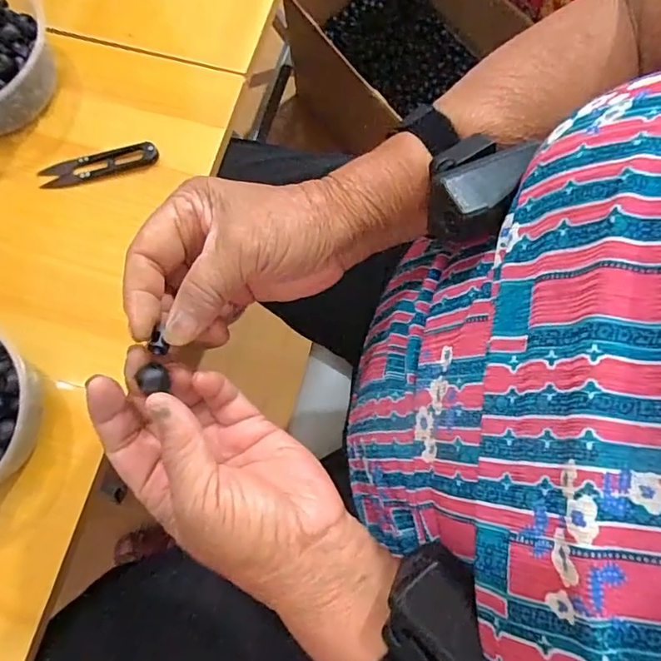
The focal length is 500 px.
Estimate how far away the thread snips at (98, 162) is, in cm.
42.5
